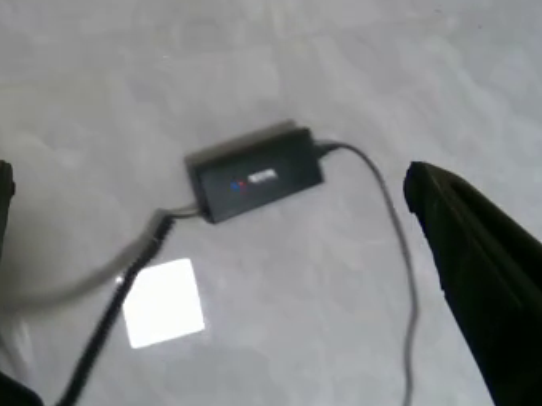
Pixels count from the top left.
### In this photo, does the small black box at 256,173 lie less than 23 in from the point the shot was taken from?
No

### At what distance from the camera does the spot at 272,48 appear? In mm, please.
881

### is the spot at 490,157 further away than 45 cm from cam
Yes

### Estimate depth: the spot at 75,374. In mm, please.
791

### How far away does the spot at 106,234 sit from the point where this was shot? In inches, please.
31.3

